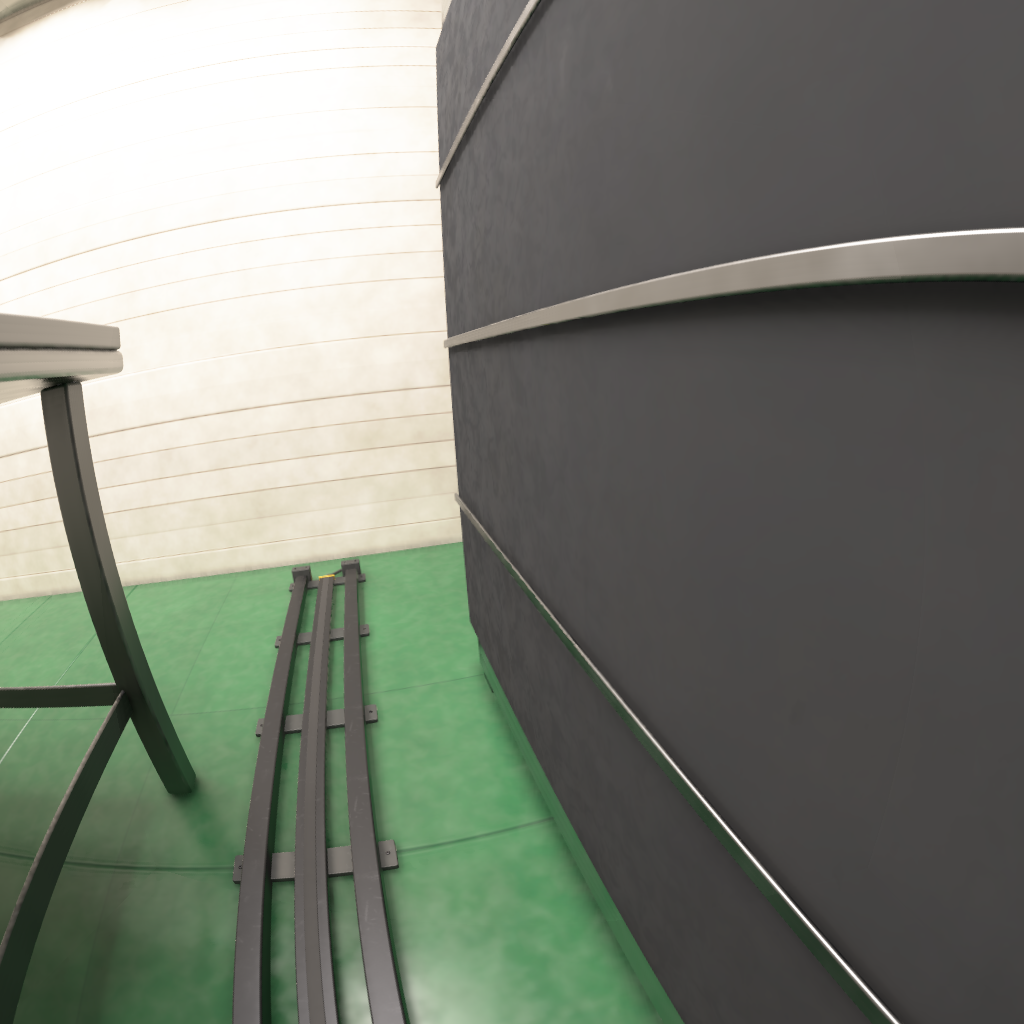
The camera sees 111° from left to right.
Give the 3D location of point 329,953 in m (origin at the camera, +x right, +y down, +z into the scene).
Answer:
(-0.255, 0.616, 0.521)

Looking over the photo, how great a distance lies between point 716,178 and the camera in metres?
0.208

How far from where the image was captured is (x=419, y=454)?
2.087 metres

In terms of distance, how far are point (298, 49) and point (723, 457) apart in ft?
8.035

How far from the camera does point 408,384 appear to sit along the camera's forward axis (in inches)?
78.74

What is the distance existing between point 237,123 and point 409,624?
2046 millimetres

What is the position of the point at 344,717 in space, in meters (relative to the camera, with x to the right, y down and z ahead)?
(-0.367, 0.450, 1.053)

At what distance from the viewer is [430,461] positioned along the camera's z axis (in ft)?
6.914

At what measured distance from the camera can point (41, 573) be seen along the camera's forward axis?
66.84 inches

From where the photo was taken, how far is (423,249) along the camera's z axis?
1869 mm

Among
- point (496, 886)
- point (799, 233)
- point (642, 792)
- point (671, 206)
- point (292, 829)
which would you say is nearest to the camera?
point (799, 233)

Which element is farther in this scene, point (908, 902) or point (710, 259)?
point (710, 259)

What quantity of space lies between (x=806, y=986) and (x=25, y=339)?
900 millimetres

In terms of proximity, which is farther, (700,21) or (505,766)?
(505,766)

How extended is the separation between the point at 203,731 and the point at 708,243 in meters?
1.320

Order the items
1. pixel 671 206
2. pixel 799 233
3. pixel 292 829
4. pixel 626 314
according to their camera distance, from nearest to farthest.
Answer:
pixel 799 233, pixel 671 206, pixel 626 314, pixel 292 829

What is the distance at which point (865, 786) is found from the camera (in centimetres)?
16.5

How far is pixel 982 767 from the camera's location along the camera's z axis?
112 mm

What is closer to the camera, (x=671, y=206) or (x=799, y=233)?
(x=799, y=233)

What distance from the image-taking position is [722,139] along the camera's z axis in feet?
0.640

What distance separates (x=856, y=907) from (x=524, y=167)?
2.031 ft

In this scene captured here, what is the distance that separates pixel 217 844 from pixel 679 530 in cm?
95.7

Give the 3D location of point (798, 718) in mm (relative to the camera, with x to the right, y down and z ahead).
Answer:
(135, 97, 209)
